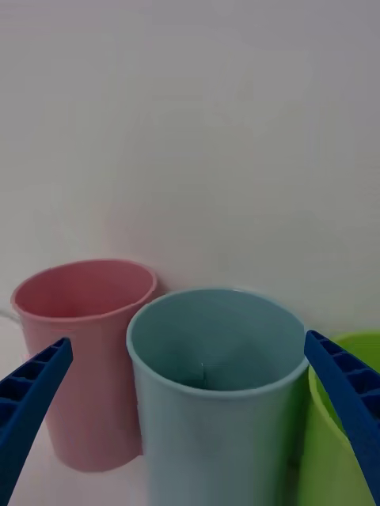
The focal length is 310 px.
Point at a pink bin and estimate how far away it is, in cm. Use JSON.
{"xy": [87, 379], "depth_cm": 32.8}
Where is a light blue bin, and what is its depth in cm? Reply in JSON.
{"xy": [214, 443], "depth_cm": 23.1}
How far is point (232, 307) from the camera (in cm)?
35.4
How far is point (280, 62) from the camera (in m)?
0.276
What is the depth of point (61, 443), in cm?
37.8
